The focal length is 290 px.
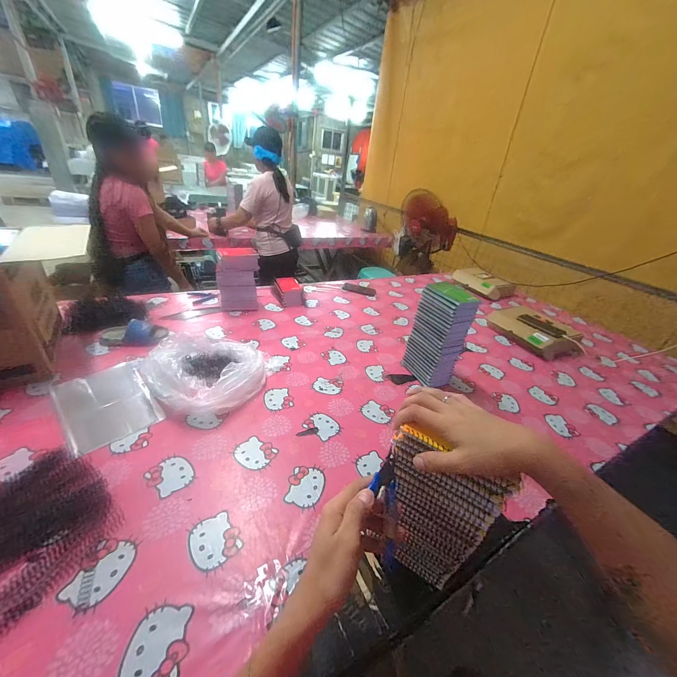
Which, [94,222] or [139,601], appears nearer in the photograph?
[139,601]

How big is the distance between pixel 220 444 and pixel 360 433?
1.051 feet

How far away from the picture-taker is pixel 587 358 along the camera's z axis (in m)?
1.163

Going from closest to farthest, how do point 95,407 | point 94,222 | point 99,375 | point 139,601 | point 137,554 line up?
point 139,601 → point 137,554 → point 95,407 → point 99,375 → point 94,222

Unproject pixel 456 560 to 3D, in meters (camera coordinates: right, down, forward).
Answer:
(0.162, 0.304, 0.393)

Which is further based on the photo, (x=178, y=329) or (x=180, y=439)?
(x=178, y=329)

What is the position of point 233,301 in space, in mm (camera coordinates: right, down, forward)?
(-413, -146, 1130)

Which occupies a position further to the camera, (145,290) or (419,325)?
(145,290)

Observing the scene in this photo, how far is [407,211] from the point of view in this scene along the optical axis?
7.409ft

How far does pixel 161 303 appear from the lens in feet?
3.678

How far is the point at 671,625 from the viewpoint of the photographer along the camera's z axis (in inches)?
9.82

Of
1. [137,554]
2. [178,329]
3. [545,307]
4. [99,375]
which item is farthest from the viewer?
[545,307]

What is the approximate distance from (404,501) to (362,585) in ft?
0.581

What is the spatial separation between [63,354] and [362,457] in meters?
0.902

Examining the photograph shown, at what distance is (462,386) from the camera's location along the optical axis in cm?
89.9

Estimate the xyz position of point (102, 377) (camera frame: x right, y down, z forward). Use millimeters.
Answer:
(-619, 103, 753)

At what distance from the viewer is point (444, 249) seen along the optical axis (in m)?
2.261

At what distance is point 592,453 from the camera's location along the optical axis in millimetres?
755

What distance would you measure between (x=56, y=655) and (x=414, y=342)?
87.7cm

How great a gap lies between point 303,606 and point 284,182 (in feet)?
6.825

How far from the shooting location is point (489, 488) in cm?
31.7

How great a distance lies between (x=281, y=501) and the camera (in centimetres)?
53.5

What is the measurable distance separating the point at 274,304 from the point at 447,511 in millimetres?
1015
